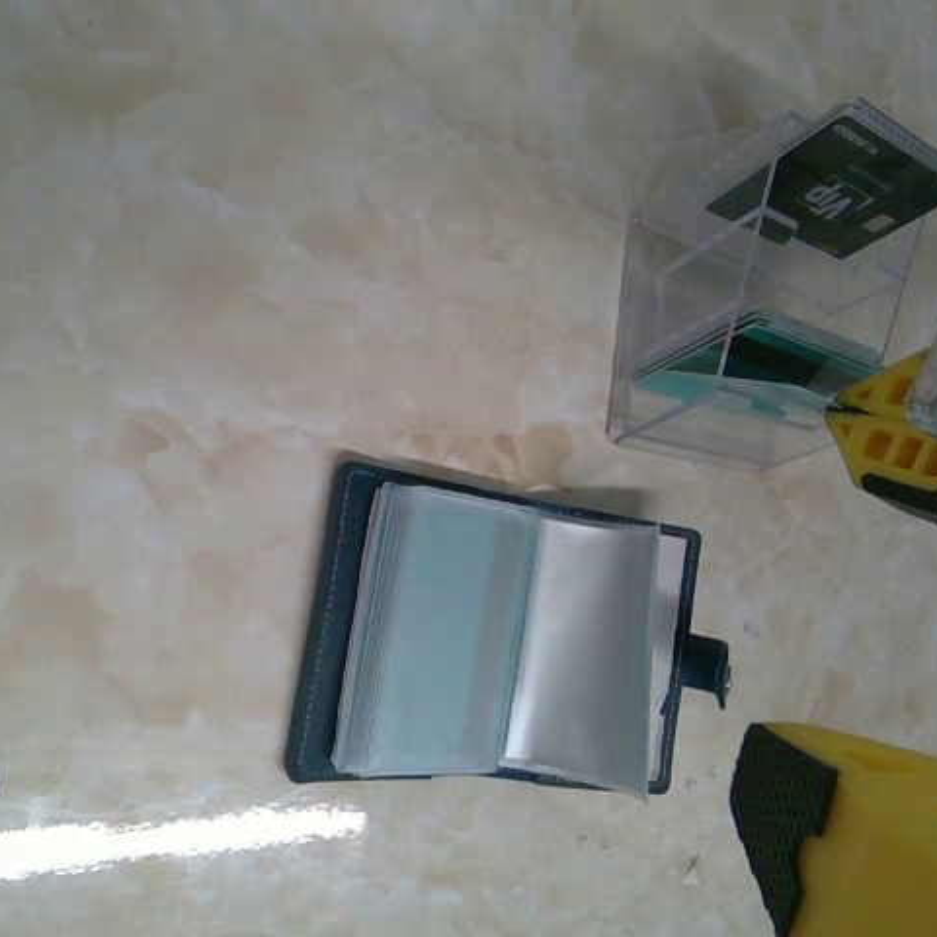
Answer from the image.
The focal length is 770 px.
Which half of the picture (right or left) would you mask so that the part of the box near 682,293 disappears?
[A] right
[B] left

A

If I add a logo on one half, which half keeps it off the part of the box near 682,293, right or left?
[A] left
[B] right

A

